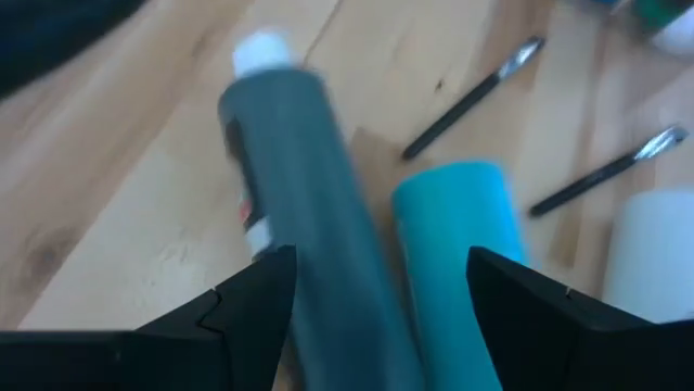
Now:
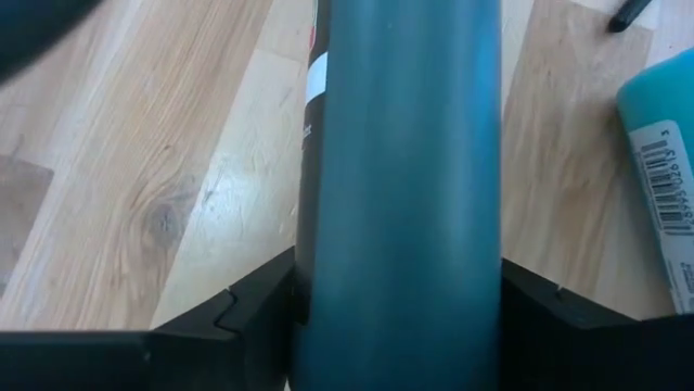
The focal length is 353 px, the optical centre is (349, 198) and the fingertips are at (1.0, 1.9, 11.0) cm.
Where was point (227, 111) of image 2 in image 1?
[117, 188]
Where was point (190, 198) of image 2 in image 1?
[72, 243]
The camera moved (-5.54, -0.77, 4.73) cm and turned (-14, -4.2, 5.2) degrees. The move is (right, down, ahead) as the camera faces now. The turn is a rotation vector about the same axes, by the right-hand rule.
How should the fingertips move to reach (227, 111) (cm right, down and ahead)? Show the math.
Match in image 1: (117, 188)
Lens distortion: small
With the camera's turn undone = (117, 188) rotated by (14, 4.2, -5.2) degrees = (143, 122)
Parallax in x = 143 - 227 = -84 px
Pixels from centre = 143 - 349 = -206 px
Depth = (focal length * move right - pixels from centre * move ahead) / parallax = (353 * (-5.54) - (-206) * 4.73) / (-84) = (-1955.62 - (-974.38)) / (-84) = -981.24 / (-84) = 11.7 cm
Right of the camera = (x - centre x) * depth / focal length = (227 - 349) * 11.7 / 353 = -4.0 cm
Down from the camera = (y - centre y) * depth / focal length = (111 - 198) * 11.7 / 353 = -2.9 cm
Offset = (right, down, depth) - fingertips = (-4.0, -2.9, 11.7) - (1.0, 1.9, 11.0) = (-5.0, -4.8, 0.7) cm
Between the fingers? no
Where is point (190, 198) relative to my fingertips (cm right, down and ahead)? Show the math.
Match in image 1: (72, 243)
Lens distortion: small
With the camera's turn undone = (72, 243) rotated by (14, 4.2, -5.2) degrees = (115, 179)
Parallax in x = 115 - 190 = -75 px
Pixels from centre = 115 - 349 = -234 px
Depth = (focal length * move right - pixels from centre * move ahead) / parallax = (353 * (-5.54) - (-234) * 4.73) / (-75) = (-1955.62 - (-1106.82)) / (-75) = -848.8 / (-75) = 11.3 cm
Right of the camera = (x - centre x) * depth / focal length = (190 - 349) * 11.3 / 353 = -5.1 cm
Down from the camera = (y - centre y) * depth / focal length = (198 - 198) * 11.3 / 353 = 0.0 cm
Offset = (right, down, depth) - fingertips = (-5.1, 0.0, 11.3) - (1.0, 1.9, 11.0) = (-6.1, -1.9, 0.3) cm
Between the fingers? no
